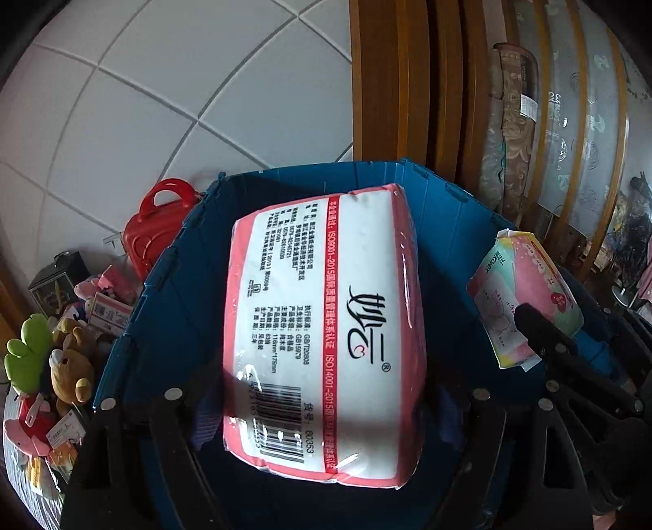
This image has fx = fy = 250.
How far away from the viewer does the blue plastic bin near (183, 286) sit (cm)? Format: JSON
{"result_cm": 22}

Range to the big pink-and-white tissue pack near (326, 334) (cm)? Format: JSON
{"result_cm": 8}

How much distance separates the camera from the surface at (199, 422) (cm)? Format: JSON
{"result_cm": 6}

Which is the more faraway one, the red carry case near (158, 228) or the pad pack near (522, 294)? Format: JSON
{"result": "red carry case"}

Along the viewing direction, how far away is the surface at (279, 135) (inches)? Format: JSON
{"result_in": 24}

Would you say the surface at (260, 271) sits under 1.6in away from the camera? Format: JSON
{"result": false}

